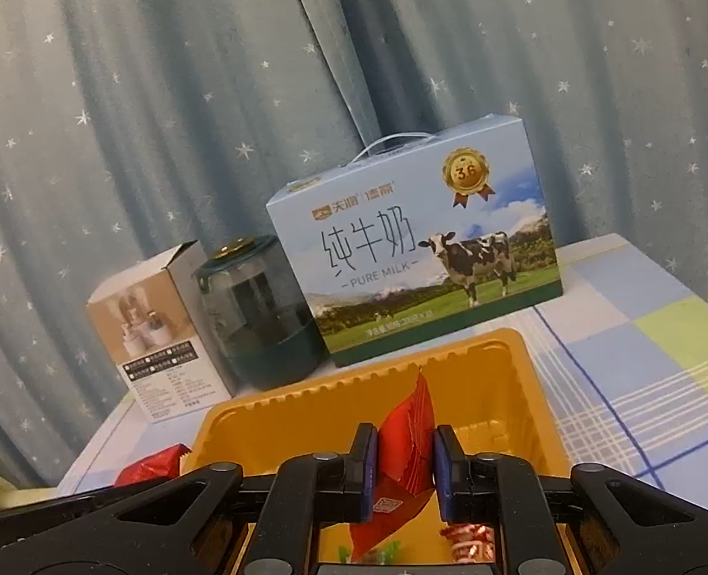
- camera to pixel (453, 283) distance pls
Options: 0.074 metres | 0.260 metres | 0.139 metres | 0.487 metres
- 0.487 metres
- camera to pixel (458, 376) distance pls
Options: 0.621 metres | 0.340 metres
- 0.340 metres
- camera to pixel (325, 147) distance pls
Options: 0.283 metres | 0.136 metres | 0.065 metres | 0.589 metres
- 0.589 metres
- camera to pixel (387, 345) distance pls
Options: 3.495 metres | 0.975 metres | 0.515 metres | 1.846 metres
- 0.515 metres
- camera to pixel (624, 531) distance pls
Options: 0.036 metres | 0.056 metres
- 0.056 metres
- camera to pixel (286, 27) distance pls
Options: 0.535 metres | 0.245 metres
- 0.535 metres
- Please tell me the depth of pixel (620, 99) as seen from the camera.
Options: 1.090 metres | 0.577 metres
- 0.577 metres
